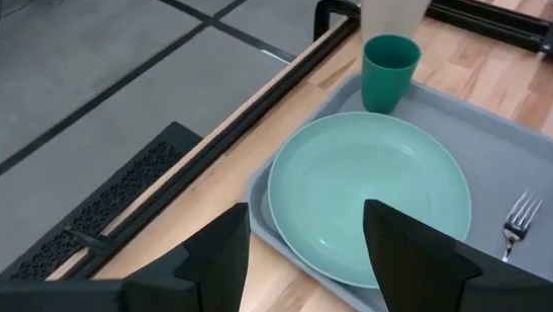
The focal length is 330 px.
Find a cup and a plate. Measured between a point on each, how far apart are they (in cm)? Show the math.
Cup: at (391, 53), depth ≈ 49.0 cm
Plate: at (360, 156), depth ≈ 47.9 cm
Offset across the image ≈ 16.3 cm
Depth offset = 49.0 - 47.9 = 1.1 cm
Straight-line distance = √(offset across the image² + depth offset²) = √(16.3² + 1.1²) = 16.3 cm
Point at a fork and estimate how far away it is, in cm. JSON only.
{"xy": [522, 214], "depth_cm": 41.6}
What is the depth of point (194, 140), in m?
0.872
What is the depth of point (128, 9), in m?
2.385
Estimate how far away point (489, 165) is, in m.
0.460
